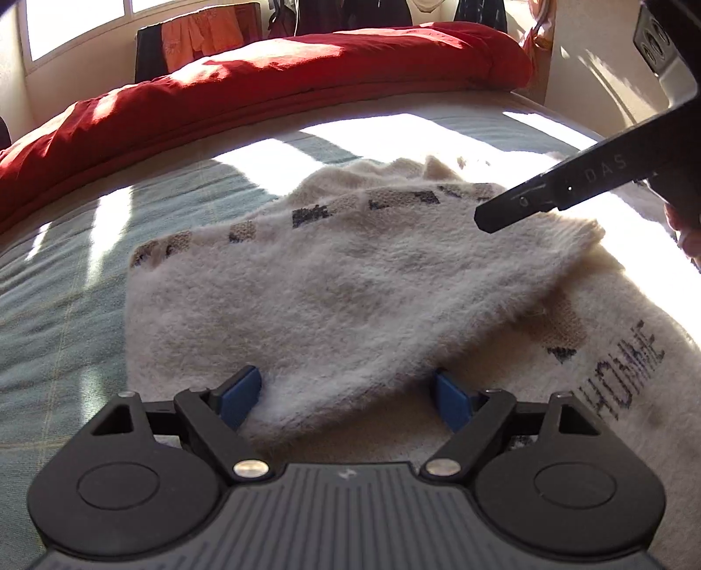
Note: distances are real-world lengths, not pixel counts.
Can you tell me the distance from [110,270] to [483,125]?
0.565 m

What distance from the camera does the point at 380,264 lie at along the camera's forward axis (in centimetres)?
19.6

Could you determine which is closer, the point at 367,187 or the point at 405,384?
the point at 405,384

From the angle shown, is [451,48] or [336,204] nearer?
[336,204]

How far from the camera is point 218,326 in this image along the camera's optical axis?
16.2 centimetres

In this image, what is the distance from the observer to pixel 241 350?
0.152 m

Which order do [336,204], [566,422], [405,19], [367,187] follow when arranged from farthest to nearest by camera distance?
[405,19], [367,187], [336,204], [566,422]

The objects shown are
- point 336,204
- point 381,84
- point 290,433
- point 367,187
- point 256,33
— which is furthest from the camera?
point 256,33

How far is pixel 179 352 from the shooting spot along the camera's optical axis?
14.6 centimetres

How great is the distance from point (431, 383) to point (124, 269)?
0.872ft

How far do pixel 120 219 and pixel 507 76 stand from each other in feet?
3.178

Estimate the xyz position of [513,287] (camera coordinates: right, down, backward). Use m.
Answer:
(0.095, -0.006, -0.170)

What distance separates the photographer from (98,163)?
425 millimetres

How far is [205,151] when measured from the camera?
1.424ft

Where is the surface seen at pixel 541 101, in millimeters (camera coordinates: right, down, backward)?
(1192, -1205, -1478)

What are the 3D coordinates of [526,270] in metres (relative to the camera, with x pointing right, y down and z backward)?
(0.112, -0.017, -0.182)

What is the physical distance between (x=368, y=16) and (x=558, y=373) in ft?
7.538

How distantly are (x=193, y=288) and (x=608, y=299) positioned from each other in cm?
27.6

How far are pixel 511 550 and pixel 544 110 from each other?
3.140 feet

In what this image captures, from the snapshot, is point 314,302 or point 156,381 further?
point 314,302

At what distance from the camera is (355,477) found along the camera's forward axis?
56 millimetres

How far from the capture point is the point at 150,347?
0.147m

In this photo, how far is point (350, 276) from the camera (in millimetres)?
187
